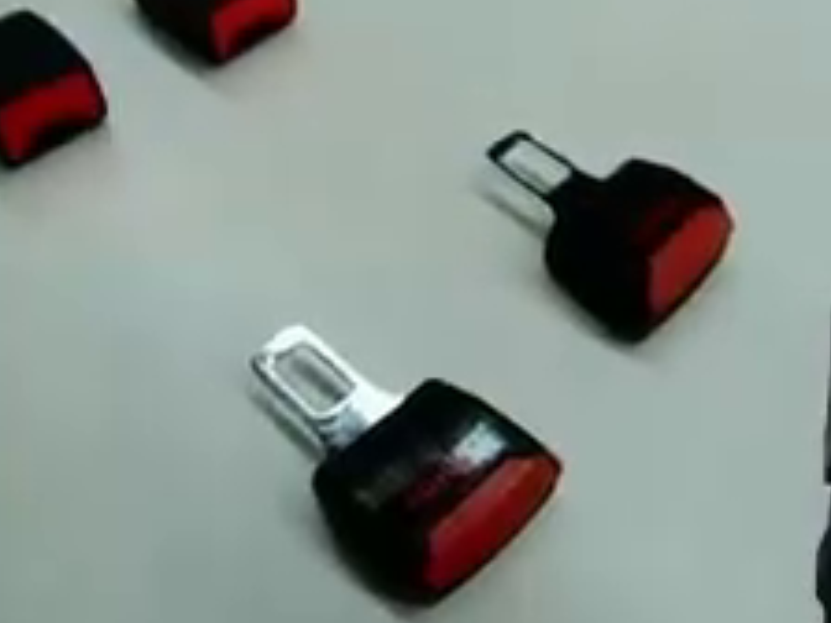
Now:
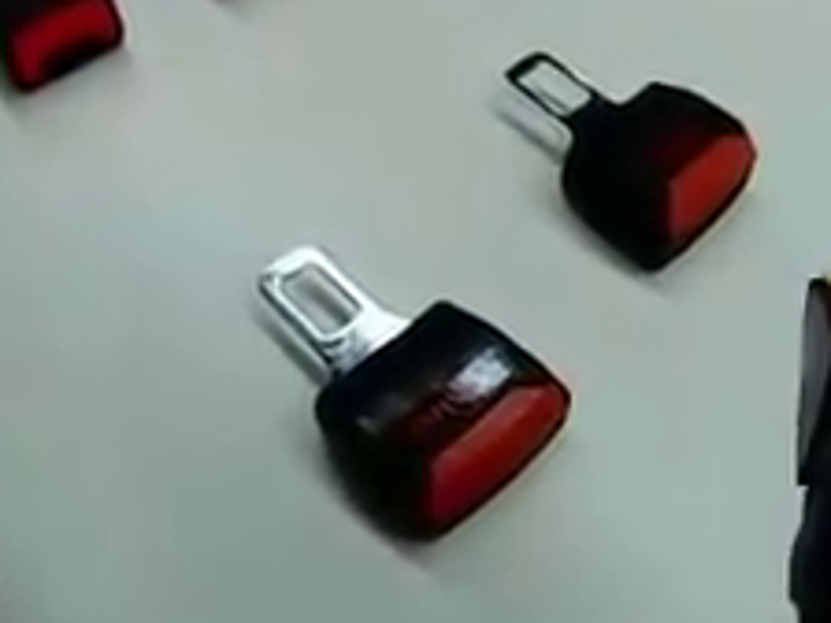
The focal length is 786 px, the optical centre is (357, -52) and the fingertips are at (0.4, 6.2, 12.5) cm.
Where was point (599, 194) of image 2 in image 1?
[581, 269]
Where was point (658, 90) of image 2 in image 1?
[637, 166]
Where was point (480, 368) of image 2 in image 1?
[474, 442]
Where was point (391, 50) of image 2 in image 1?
[372, 129]
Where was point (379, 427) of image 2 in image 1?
[377, 499]
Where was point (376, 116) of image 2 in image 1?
[360, 196]
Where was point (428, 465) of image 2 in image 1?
[426, 534]
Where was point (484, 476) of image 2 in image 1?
[479, 544]
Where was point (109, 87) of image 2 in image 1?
[93, 164]
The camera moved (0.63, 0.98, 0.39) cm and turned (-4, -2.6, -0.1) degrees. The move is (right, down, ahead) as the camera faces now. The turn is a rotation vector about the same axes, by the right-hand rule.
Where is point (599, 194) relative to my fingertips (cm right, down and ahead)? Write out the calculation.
Same point in image 1: (581, 269)
Lens distortion: too large to triangulate
Depth ≈ 22.0 cm
Right of the camera ≈ 7.3 cm
Down from the camera ≈ 7.4 cm
From the fingertips = (right, down, depth) − fingertips = (7.3, 7.4, 22.0) − (0.4, 6.2, 12.5) = (6.9, 1.2, 9.5) cm
Between the fingers? no
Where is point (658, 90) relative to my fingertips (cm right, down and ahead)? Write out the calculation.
Same point in image 1: (637, 166)
Lens distortion: too large to triangulate
Depth ≈ 23.8 cm
Right of the camera ≈ 9.7 cm
Down from the camera ≈ 4.6 cm
From the fingertips = (right, down, depth) − fingertips = (9.7, 4.6, 23.8) − (0.4, 6.2, 12.5) = (9.3, -1.6, 11.3) cm
Between the fingers? no
